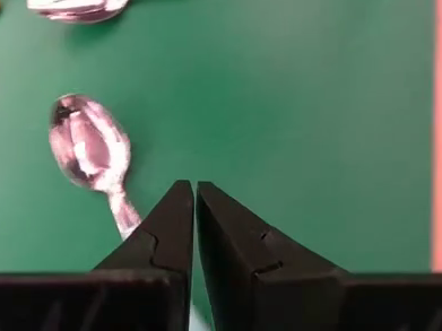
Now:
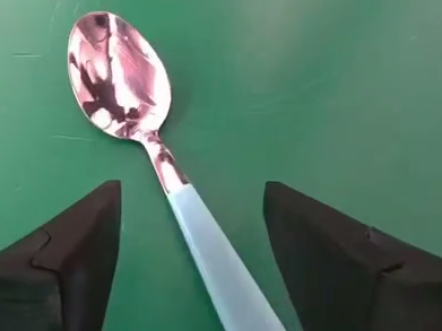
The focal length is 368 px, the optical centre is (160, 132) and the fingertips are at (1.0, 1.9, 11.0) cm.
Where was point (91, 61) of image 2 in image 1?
[68, 133]
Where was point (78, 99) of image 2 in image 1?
[59, 164]
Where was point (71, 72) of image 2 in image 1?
[53, 143]
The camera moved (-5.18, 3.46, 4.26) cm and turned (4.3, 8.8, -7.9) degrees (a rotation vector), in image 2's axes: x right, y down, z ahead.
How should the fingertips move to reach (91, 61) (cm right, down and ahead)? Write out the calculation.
In image 1: (68, 133)
Lens distortion: small
Corrected for the turn = (68, 133) rotated by (-4.3, -8.8, 7.9) degrees = (4, 144)
Shift in x = 4 - 91 = -87 px
Pixels from centre = 4 - 160 = -156 px
Depth = (focal length * move right - pixels from centre * move ahead) / shift = (368 * (-5.18) - (-156) * 4.26) / (-87) = (-1906.24 - (-664.56)) / (-87) = -1241.68 / (-87) = 14.3 cm
Right of the camera = (x - centre x) * depth / focal length = (91 - 160) * 14.3 / 368 = -2.7 cm
Down from the camera = (y - centre y) * depth / focal length = (61 - 132) * 14.3 / 368 = -2.8 cm
Offset = (right, down, depth) - fingertips = (-2.7, -2.8, 14.3) - (1.0, 1.9, 11.0) = (-3.7, -4.7, 3.3) cm
Between the fingers? no
